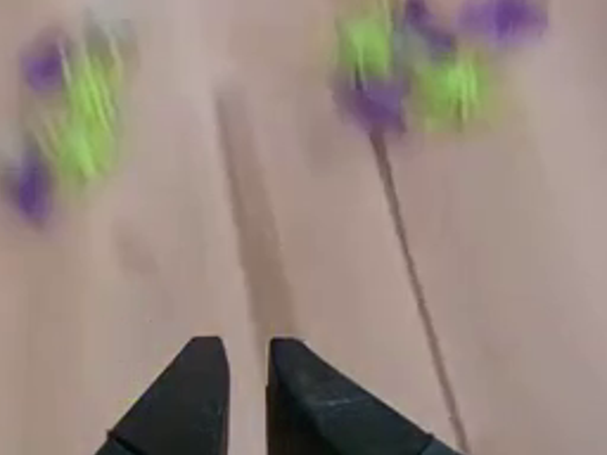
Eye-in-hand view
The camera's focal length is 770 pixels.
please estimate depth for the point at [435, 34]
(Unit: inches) 9.4
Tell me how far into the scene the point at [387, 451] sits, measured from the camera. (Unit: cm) 7.3
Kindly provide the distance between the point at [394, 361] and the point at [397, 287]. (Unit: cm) 2.0
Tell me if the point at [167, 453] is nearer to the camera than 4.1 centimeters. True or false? false
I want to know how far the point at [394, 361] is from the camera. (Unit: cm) 20.0
